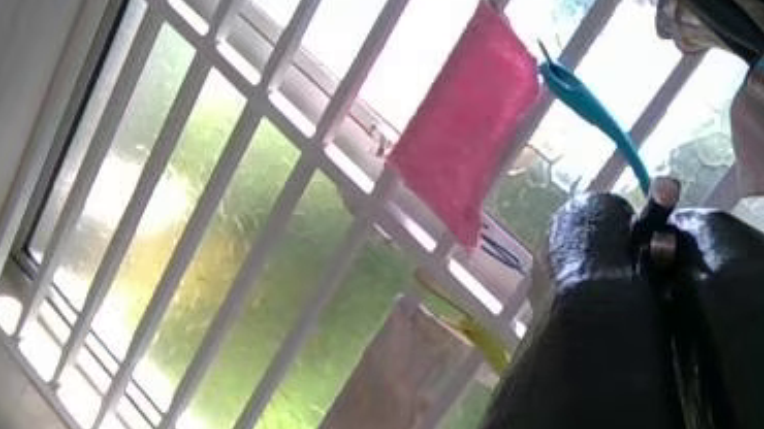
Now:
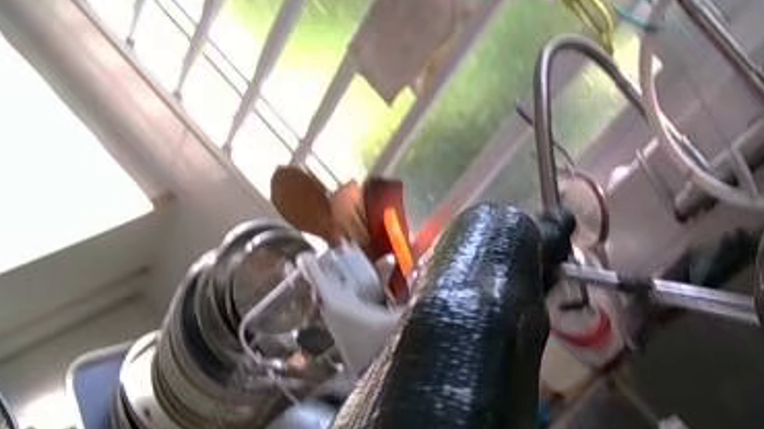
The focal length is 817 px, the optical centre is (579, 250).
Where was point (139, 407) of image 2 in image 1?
out of view
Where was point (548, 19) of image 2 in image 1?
hidden
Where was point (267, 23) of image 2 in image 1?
[234, 415]
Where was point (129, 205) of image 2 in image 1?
out of view
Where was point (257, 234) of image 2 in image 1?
out of view
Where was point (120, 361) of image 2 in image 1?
out of view
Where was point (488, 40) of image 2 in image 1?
out of view
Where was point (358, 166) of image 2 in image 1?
out of view
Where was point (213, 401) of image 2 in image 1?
out of view
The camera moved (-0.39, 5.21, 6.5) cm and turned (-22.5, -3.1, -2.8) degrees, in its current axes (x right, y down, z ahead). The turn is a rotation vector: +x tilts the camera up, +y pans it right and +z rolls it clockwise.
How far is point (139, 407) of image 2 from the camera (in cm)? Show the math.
Match in image 1: out of view, so can't triangulate
Depth ~ 107.2 cm
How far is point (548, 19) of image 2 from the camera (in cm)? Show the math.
Match in image 1: hidden, so can't triangulate
Depth ~ 82.3 cm
